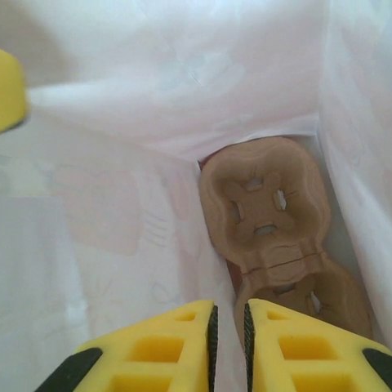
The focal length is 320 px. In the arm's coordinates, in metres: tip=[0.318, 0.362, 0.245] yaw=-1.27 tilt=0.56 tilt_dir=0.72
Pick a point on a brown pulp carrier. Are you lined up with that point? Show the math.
Brown pulp carrier: pixel (265, 203)
Going straight down, the gripper lands at: (283, 248)
Offset right in the picture ≈ -0.020 m
Offset up in the picture ≈ 0.037 m
Picture right, in the arm's axes = (cos(yaw), sin(yaw)) = (cos(-1.27), sin(-1.27)) = (0.296, -0.955)
Picture up, in the arm's axes = (-sin(yaw), cos(yaw)) = (0.955, 0.296)
Move = offset right * picture right + offset up * picture up = -0.020 * (0.296, -0.955) + 0.037 * (0.955, 0.296) = (0.029, 0.030) m
Target = tip + move = (0.318, 0.362) + (0.029, 0.030) = (0.347, 0.392) m
Distance to move = sqrt(0.029^2 + 0.030^2) = 0.042 m
Lined up (within 0.02 m)? 0.042 >= 0.02, so no
